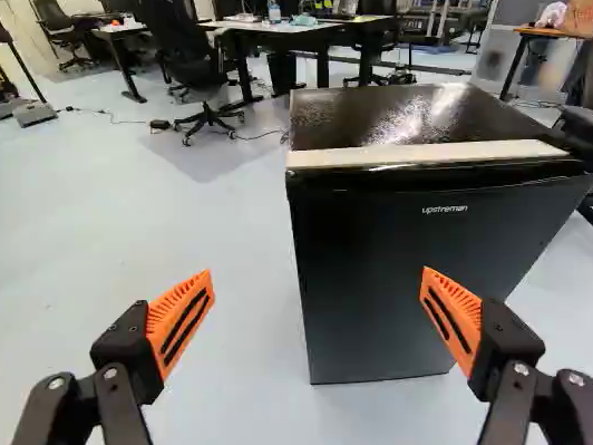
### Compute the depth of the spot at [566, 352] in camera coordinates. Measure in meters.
0.843

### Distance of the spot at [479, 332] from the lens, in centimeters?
11.4

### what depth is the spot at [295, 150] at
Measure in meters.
0.421

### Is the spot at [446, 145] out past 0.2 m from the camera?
Yes.

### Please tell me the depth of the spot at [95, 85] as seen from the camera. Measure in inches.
152.9

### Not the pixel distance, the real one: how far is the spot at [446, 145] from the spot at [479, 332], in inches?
14.4

